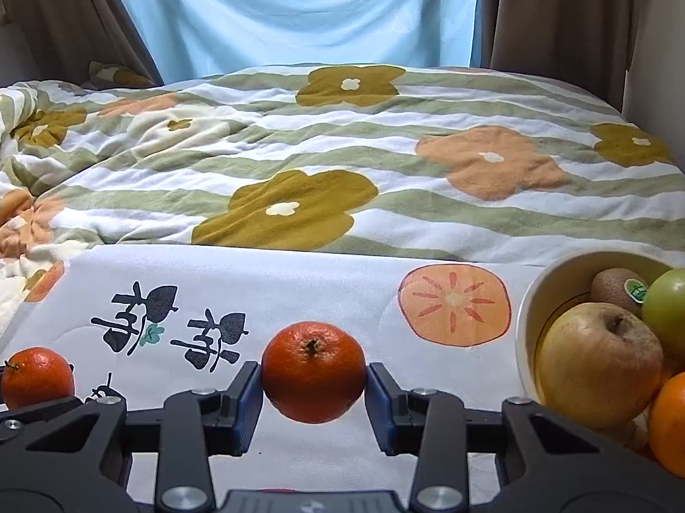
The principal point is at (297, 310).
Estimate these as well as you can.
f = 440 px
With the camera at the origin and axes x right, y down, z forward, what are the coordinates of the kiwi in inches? 7.9, 0.3, 9.4
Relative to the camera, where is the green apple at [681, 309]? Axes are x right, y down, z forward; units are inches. 8.0, 0.9, 6.8
